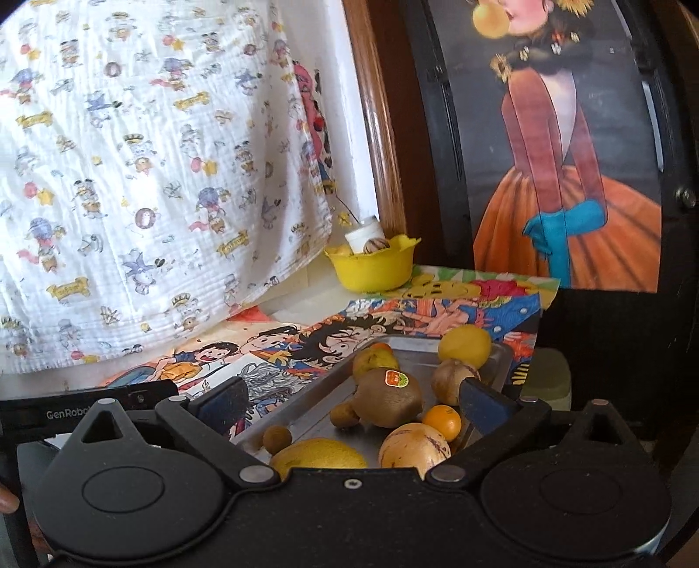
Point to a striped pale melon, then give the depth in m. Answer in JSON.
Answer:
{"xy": [413, 450], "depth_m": 0.197}

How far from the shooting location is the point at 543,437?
0.074 metres

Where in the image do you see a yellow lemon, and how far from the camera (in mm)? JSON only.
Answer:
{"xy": [465, 345], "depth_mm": 330}

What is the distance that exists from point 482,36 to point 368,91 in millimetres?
413

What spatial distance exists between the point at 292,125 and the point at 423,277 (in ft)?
1.534

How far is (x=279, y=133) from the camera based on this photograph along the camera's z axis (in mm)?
644

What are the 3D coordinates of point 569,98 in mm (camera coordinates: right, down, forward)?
(580, -544, 603)

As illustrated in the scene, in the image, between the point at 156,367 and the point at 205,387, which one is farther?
the point at 156,367

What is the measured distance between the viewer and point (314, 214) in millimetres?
721

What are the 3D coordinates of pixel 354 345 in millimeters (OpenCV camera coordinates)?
(2, 65, 484)

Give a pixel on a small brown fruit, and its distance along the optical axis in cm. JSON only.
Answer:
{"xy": [278, 439], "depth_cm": 26.8}

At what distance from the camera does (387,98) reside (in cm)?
72.3

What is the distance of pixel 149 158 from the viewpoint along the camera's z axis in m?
0.421

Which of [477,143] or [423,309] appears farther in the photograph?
[477,143]

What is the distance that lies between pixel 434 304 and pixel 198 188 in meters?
0.448

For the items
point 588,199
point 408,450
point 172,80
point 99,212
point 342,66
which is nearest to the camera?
point 408,450

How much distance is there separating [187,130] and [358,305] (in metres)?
0.466

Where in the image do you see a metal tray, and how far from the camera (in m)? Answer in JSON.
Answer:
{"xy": [314, 406], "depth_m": 0.343}

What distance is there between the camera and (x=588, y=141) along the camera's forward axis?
0.621 m

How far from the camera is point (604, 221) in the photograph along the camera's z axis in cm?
66.8

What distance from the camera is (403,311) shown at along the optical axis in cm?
55.9

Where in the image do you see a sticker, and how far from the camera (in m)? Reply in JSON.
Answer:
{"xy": [397, 379], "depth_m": 0.282}
